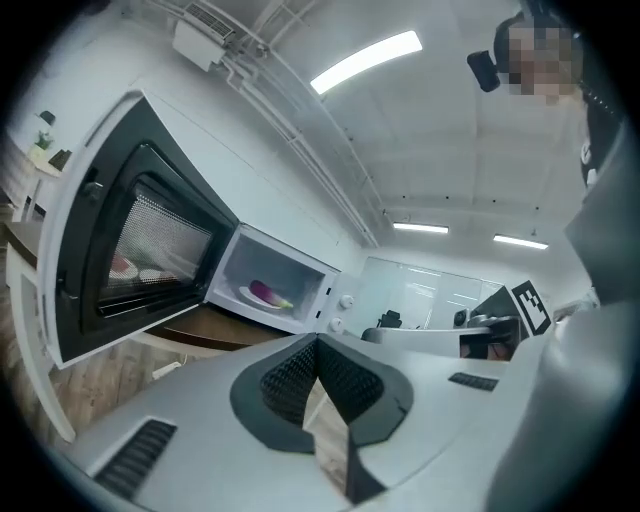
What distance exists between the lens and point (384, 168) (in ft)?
9.584

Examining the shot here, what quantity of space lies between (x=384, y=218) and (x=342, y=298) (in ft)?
14.052

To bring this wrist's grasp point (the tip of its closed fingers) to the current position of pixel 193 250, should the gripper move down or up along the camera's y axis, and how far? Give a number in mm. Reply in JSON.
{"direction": "up", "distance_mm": 64}

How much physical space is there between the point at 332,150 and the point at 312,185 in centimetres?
82.4

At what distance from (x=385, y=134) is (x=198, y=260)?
10.832 feet

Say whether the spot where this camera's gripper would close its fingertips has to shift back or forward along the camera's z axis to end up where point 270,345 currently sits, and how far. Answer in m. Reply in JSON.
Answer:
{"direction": "back", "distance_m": 0.029}

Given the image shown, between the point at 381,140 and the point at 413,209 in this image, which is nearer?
the point at 381,140

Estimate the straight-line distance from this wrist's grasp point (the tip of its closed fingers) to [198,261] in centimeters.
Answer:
31.3

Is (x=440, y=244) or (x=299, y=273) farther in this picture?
(x=440, y=244)

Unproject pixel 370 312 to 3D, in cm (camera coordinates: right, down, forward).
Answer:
(132.3, 150.6, 376.7)

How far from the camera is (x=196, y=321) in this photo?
0.833ft

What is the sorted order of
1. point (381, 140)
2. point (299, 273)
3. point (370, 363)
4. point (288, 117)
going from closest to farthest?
point (370, 363) < point (299, 273) < point (288, 117) < point (381, 140)

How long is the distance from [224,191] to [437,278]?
4.778 m

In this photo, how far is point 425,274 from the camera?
11.214 ft

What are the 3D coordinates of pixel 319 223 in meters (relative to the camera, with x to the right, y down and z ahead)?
(-0.027, -0.724, 3.296)

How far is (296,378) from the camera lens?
0.241ft

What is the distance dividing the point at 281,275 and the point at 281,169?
2.461 metres

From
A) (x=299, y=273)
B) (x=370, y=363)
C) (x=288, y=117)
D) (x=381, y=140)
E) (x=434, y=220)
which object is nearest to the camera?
(x=370, y=363)

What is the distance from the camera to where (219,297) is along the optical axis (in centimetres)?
35.2

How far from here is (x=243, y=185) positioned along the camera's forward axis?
206.0 cm

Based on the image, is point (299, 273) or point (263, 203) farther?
point (263, 203)

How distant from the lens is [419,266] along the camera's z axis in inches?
140.64

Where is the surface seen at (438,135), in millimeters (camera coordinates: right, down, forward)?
(1979, -2032, 1732)

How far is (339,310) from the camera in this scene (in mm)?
438

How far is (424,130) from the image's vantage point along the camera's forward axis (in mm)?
1792

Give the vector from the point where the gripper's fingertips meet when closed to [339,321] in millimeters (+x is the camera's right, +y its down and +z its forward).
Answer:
(48, 141, 315)

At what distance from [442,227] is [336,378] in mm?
3600
